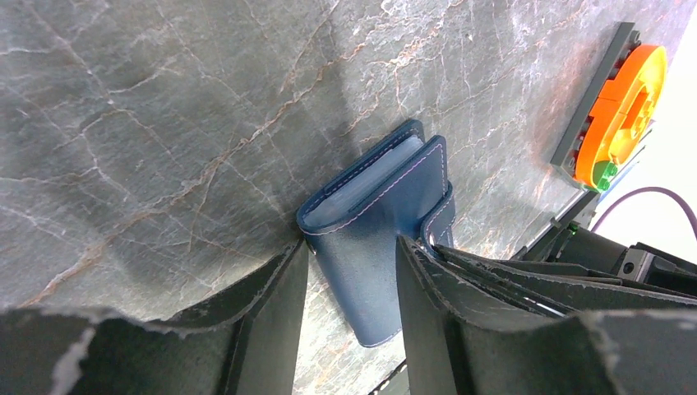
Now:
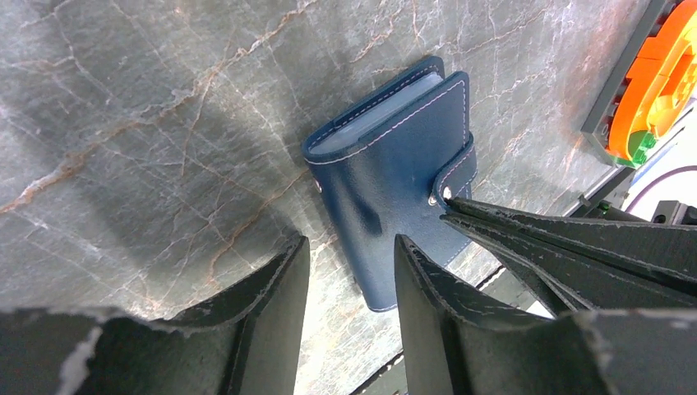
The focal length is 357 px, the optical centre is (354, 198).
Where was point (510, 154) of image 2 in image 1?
[486, 192]
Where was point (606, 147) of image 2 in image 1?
[574, 176]
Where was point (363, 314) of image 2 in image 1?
[351, 349]
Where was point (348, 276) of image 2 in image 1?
[338, 317]
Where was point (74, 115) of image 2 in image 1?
[95, 214]
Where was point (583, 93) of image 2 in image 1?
[552, 131]
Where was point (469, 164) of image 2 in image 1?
[449, 211]
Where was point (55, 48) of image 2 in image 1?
[82, 162]
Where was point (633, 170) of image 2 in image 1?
[598, 193]
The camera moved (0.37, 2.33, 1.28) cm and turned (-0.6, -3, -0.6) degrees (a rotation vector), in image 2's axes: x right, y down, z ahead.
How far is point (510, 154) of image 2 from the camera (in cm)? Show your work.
In image 1: (486, 192)
Lens distortion: small
Without the rotation = (486, 192) rotated by (0.6, 3, 0.6) degrees = (508, 190)
Shift in y = 190 - 154 = 36 px
Pixels from centre = 190 - 198 = -8 px
Depth = (focal length * move down - pixels from centre * move ahead) / shift = (357 * 2.33 - (-8) * 1.28) / 36 = (831.81 - (-10.24)) / 36 = 842.05 / 36 = 23.4 cm
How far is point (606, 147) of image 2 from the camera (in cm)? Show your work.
In image 1: (574, 176)
Lens distortion: small
Without the rotation = (574, 176) rotated by (0.6, 3, 0.6) degrees = (601, 174)
Shift in y = 174 - 147 = 27 px
Pixels from centre = 174 - 198 = -24 px
Depth = (focal length * move down - pixels from centre * move ahead) / shift = (357 * 2.33 - (-24) * 1.28) / 27 = (831.81 - (-30.72)) / 27 = 862.53 / 27 = 31.9 cm
